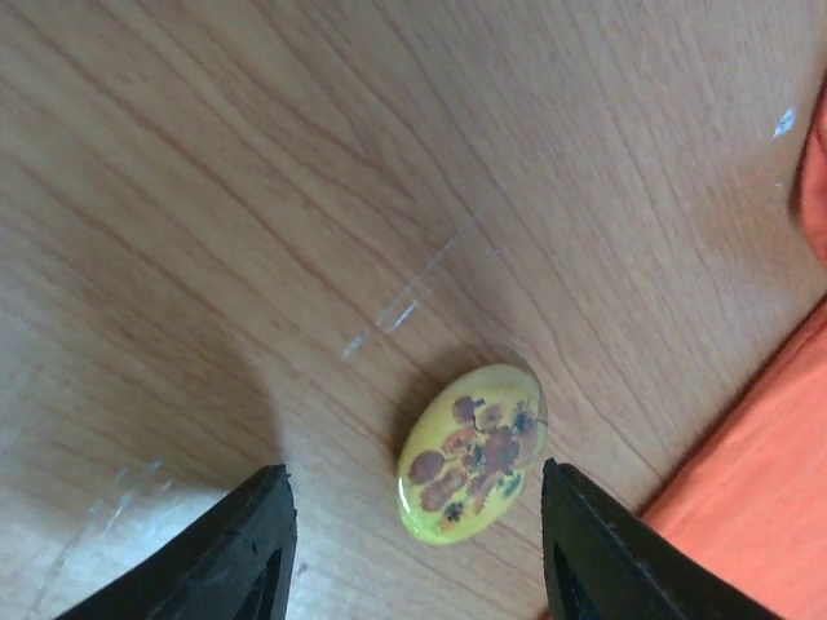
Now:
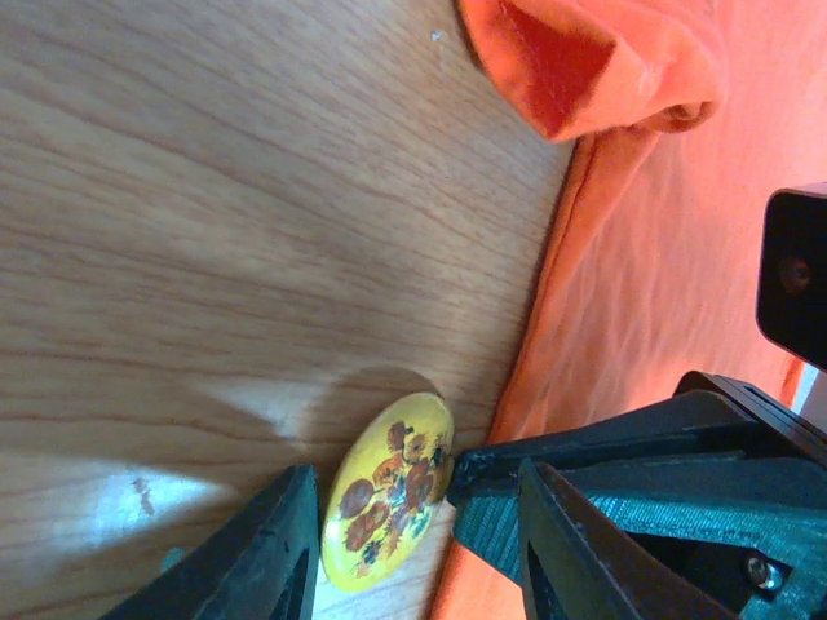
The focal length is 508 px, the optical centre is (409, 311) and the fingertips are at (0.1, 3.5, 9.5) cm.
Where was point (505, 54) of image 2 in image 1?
[820, 214]
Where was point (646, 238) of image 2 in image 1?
out of view
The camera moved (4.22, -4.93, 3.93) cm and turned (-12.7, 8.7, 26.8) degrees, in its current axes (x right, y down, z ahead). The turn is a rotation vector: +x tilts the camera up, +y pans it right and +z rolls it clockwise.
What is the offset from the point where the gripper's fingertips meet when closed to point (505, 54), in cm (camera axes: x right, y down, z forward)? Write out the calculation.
Match in image 1: (820, 214)
Lens distortion: small
Corrected for the turn = (820, 214) rotated by (12.7, -8.7, -26.8) degrees = (632, -55)
Parallax in x = 632 − 505 = 127 px
Pixels from centre = 632 − 409 = 223 px
Depth = (focal length × move right − pixels from centre × move ahead) / parallax = (508 × 4.22 − 223 × 3.93) / 127 = (2143.76 − 876.39) / 127 = 1267.37 / 127 = 10.0 cm
Right of the camera = (x − centre x) × depth / focal length = (505 − 409) × 10.0 / 508 = 1.9 cm
Down from the camera = (y − centre y) × depth / focal length = (54 − 311) × 10.0 / 508 = -5.1 cm
Offset = (right, down, depth) − fingertips = (1.9, -5.1, 10.0) − (0.1, 3.5, 9.5) = (1.8, -8.6, 0.5) cm
Would closing now pinch that exact spot? no
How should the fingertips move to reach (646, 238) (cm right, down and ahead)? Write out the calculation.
Match in image 1: out of view, so can't triangulate
Estimated depth ≈ 17.2 cm
Right of the camera = (x − centre x) × depth / focal length = (646 − 409) × 17.2 / 508 = 8.0 cm
Down from the camera = (y − centre y) × depth / focal length = (238 − 311) × 17.2 / 508 = -2.5 cm
Offset = (right, down, depth) − fingertips = (8.0, -2.5, 17.2) − (0.1, 3.5, 9.5) = (7.9, -6.0, 7.7) cm
Would closing now pinch that exact spot? no
